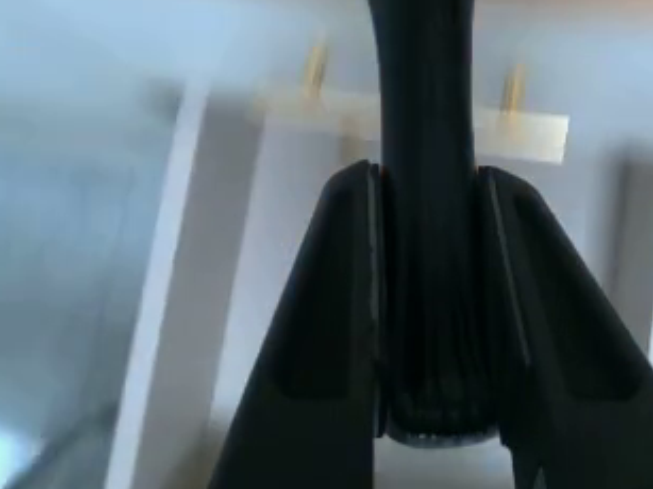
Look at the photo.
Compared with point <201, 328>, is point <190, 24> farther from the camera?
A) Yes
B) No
B

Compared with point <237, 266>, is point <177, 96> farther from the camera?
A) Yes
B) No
B

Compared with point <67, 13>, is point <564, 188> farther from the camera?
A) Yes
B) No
A

